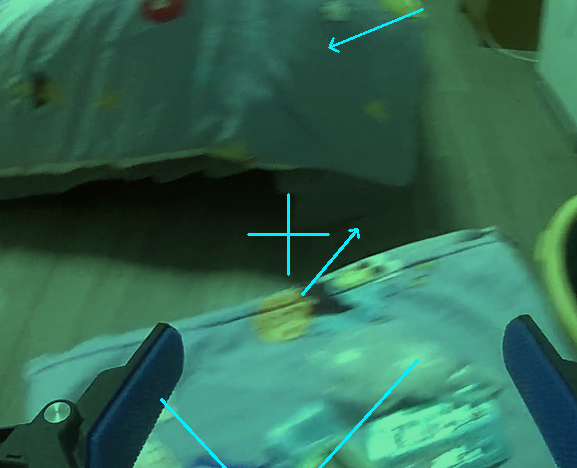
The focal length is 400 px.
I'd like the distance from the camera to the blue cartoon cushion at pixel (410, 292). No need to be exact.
14 inches.
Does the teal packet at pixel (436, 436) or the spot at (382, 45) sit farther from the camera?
The spot at (382, 45).
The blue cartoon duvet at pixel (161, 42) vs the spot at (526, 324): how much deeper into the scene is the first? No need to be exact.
16 inches.
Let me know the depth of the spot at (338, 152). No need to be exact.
21 inches.
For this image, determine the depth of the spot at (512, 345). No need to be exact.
4 inches.
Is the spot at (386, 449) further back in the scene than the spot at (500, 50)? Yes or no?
No.
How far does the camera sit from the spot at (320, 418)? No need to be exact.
10 inches.
